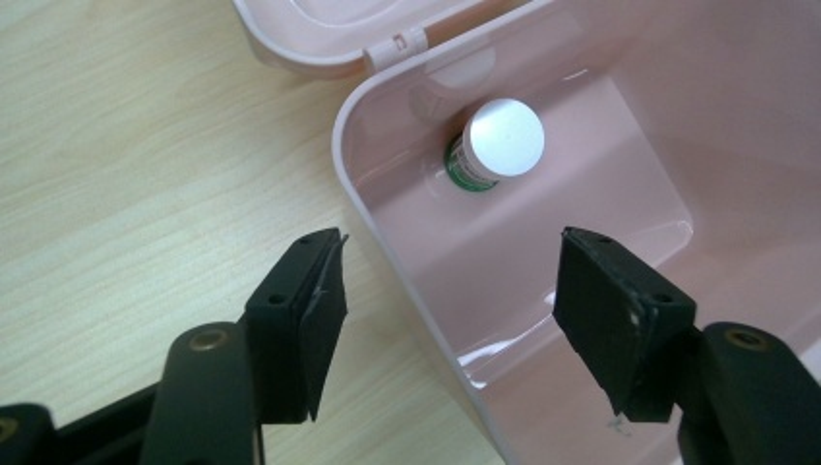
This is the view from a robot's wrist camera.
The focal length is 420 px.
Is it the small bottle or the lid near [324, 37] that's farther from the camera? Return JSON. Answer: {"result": "small bottle"}
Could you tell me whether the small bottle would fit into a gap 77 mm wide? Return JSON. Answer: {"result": true}
